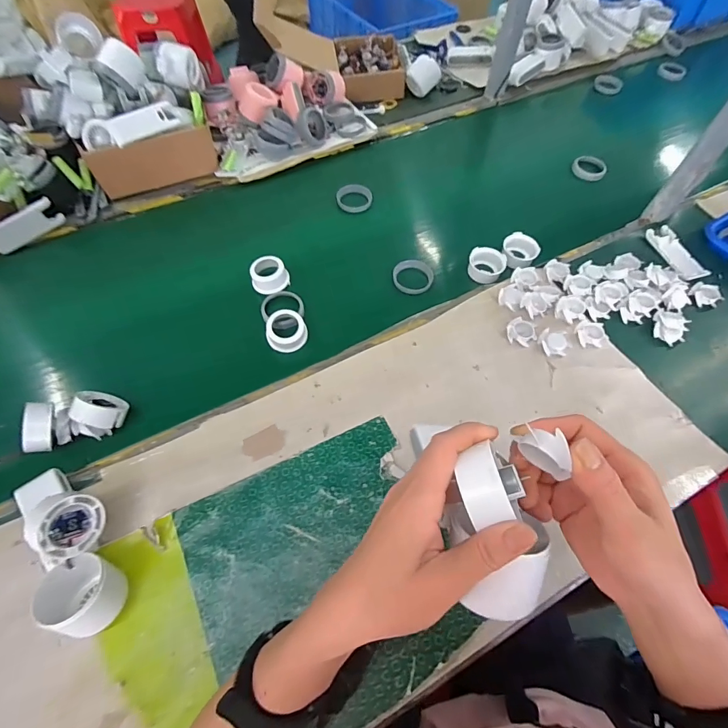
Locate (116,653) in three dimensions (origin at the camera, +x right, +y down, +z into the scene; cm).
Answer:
(-22.0, 25.7, 36.0)

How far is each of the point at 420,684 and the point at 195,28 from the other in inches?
96.81

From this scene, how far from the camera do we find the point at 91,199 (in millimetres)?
662

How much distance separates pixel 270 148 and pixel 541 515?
699 mm

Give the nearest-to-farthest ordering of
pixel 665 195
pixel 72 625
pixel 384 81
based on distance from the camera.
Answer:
1. pixel 72 625
2. pixel 665 195
3. pixel 384 81

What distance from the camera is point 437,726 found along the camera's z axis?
1.334ft

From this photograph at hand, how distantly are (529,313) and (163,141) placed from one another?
62.3 centimetres

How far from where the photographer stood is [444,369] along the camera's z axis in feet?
1.71

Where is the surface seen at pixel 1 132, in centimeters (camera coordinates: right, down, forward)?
(-57.3, -36.6, 64.0)

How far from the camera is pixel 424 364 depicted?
52.2 cm

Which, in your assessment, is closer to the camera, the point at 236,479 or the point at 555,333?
the point at 236,479

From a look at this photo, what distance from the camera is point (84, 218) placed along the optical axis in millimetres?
648

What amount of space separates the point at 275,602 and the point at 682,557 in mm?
333

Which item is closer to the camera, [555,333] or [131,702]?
[131,702]

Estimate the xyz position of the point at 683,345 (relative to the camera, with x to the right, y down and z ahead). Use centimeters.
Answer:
(43.9, -2.6, 55.6)

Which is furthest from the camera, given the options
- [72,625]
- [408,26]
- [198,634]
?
[408,26]

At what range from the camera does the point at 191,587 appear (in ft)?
1.28

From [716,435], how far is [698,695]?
0.35 meters

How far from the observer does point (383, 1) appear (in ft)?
7.01

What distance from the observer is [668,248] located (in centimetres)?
63.7

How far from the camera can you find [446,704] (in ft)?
1.42

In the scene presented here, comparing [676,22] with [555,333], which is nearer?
[555,333]

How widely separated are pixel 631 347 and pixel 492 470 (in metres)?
0.46
